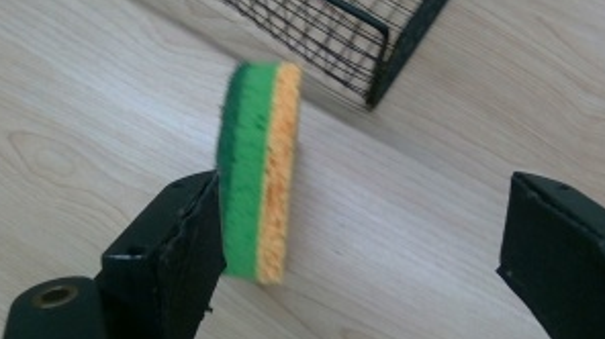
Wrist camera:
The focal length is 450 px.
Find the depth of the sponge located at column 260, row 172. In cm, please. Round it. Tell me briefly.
It's roughly 15 centimetres from the lens.
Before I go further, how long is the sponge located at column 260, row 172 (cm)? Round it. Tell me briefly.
Somewhere around 7 centimetres.
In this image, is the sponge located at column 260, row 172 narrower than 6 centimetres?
yes
